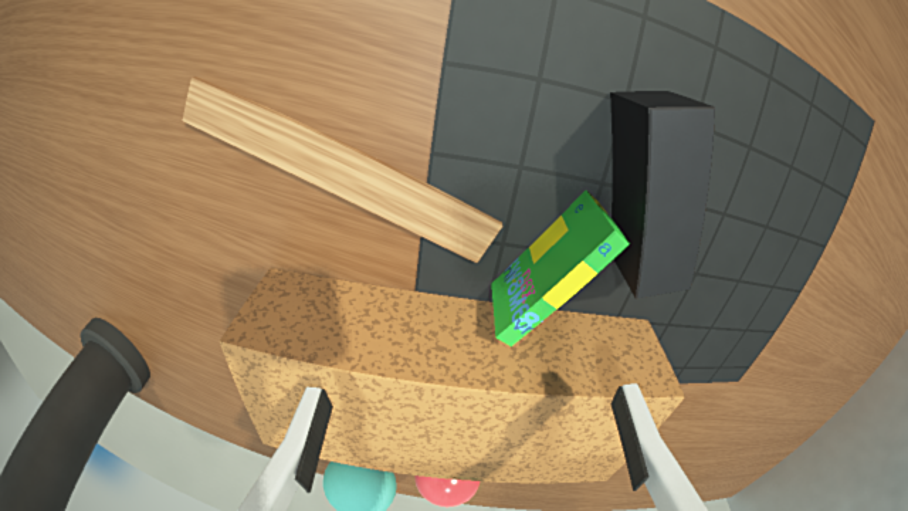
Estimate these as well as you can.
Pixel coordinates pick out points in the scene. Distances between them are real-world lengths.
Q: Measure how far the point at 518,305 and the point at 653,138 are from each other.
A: ~0.090 m.
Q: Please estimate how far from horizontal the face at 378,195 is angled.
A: ~0°.
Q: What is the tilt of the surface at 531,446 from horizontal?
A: ~0°.
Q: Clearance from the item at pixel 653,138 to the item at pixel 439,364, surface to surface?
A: ~0.042 m.
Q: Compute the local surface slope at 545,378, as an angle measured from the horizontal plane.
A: ~90°.
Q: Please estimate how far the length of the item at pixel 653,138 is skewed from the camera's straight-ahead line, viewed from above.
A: ~13°.
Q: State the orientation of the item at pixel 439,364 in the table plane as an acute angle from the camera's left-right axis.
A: ~9°.
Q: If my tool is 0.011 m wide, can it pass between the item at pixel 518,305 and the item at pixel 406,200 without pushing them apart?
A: Yes.
